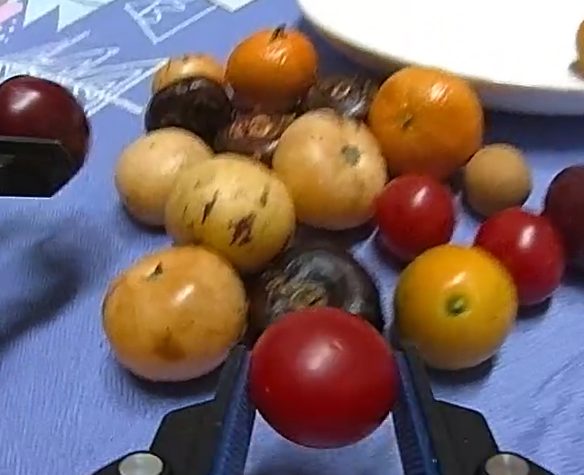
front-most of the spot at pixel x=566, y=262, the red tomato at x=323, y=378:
The red tomato at x=323, y=378.
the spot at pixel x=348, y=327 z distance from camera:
11.0 cm.
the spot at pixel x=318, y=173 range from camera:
19.2 cm.
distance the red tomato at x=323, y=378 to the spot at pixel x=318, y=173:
10.3 cm.
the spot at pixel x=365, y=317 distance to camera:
16.4 cm.
